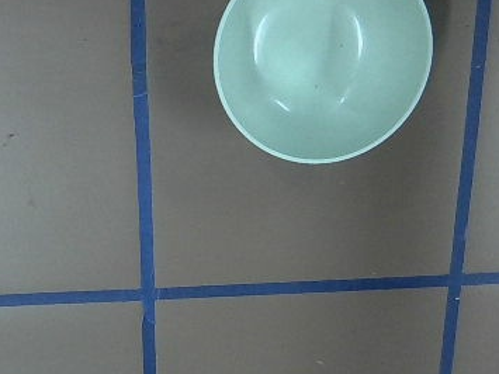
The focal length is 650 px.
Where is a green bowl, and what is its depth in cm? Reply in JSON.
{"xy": [326, 42], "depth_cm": 45.1}
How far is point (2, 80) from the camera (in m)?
0.455
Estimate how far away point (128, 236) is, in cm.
49.1
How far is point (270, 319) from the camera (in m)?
0.514
